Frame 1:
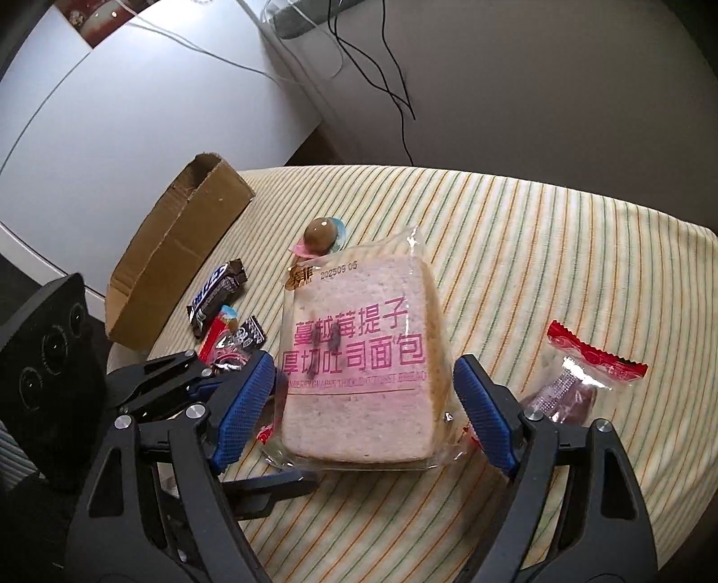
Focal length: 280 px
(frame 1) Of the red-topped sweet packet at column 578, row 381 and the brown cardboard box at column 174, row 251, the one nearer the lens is the red-topped sweet packet.
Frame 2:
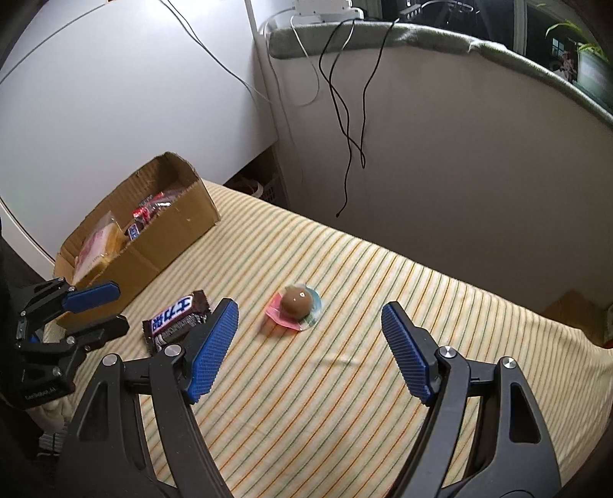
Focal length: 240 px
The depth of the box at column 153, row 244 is 20.8 centimeters.
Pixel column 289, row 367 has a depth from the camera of 16.2 centimeters.
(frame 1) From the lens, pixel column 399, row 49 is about 34.5 centimeters away.
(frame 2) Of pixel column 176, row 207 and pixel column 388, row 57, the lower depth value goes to pixel column 176, row 207.
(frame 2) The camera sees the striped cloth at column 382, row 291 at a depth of 18.9 centimeters.
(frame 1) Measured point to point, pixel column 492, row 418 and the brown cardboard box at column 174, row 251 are 30.6 centimeters apart.
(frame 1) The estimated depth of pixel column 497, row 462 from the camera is 6.4 centimeters.
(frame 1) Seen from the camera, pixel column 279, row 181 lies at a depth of 28.7 centimeters.
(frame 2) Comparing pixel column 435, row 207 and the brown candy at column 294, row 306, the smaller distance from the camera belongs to the brown candy at column 294, row 306.
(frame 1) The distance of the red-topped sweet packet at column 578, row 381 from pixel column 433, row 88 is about 50.6 centimeters.
